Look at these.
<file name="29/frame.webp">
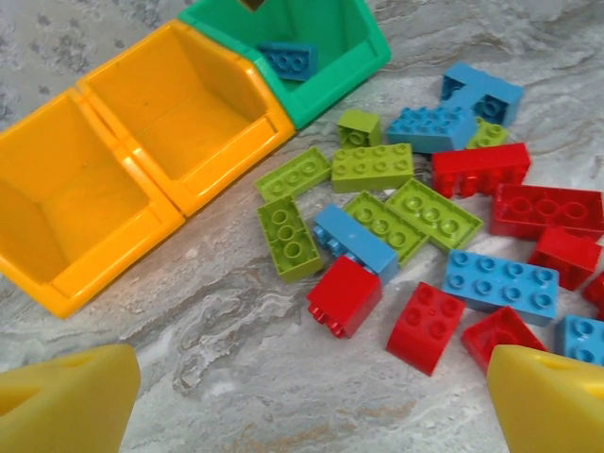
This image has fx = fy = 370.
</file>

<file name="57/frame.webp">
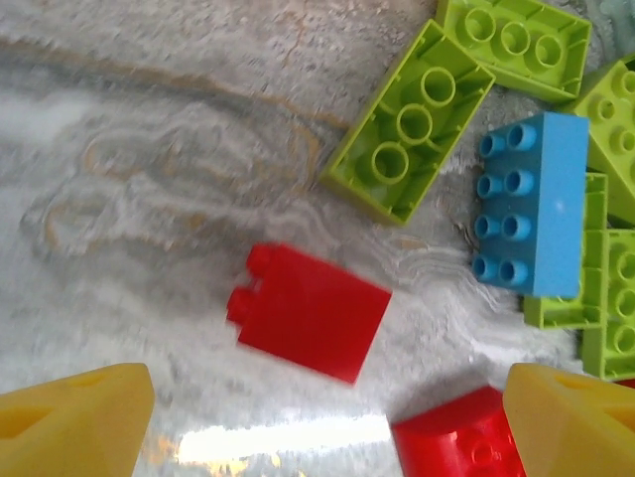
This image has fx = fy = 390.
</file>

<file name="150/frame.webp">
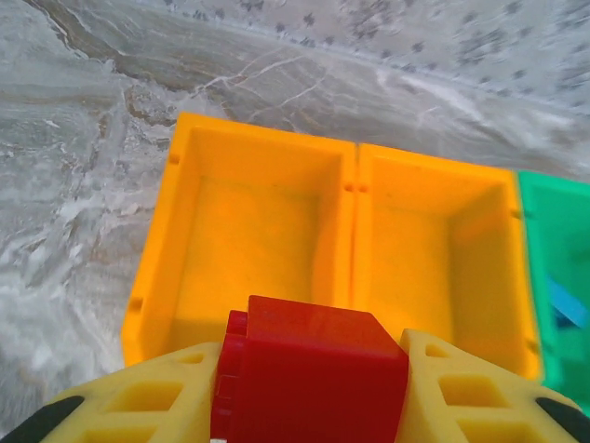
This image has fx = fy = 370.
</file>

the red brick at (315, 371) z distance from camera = 6.9 cm
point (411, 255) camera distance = 30.9 cm
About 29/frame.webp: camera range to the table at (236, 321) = 27.5 cm
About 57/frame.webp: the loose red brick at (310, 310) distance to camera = 11.5 cm
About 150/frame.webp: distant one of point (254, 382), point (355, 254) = point (355, 254)
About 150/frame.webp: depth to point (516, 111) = 38.7 cm
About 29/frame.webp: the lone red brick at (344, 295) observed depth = 23.4 cm
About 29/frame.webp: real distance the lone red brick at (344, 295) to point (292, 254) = 6.2 cm
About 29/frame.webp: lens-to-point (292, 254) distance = 27.9 cm
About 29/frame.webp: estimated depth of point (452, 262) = 24.2 cm
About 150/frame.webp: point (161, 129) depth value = 31.7 cm
